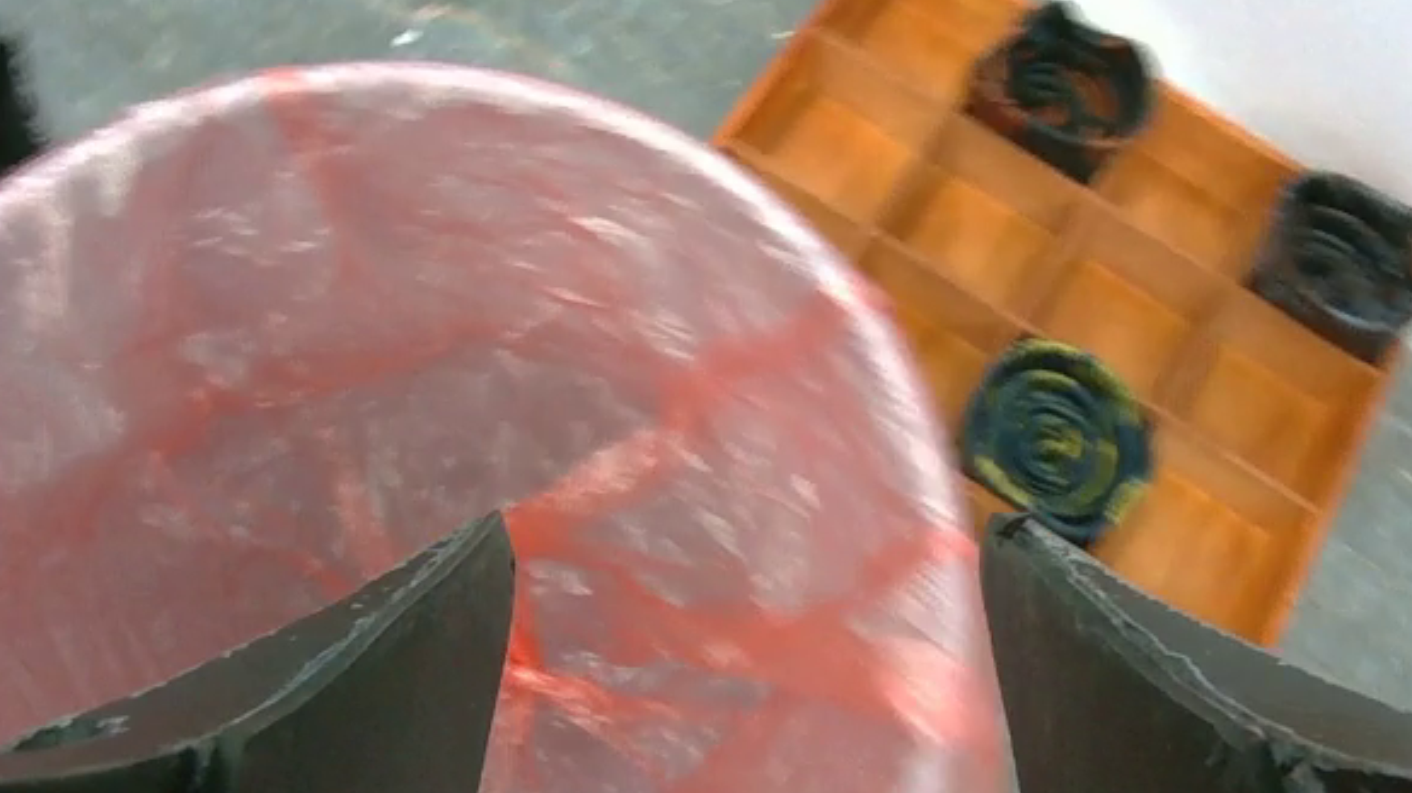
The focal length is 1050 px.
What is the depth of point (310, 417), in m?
0.318
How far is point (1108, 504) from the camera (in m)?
0.457
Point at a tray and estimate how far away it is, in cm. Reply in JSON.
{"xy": [1007, 252], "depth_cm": 55.7}
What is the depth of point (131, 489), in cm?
27.8
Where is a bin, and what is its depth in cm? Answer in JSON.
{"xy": [373, 301], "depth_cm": 30.2}
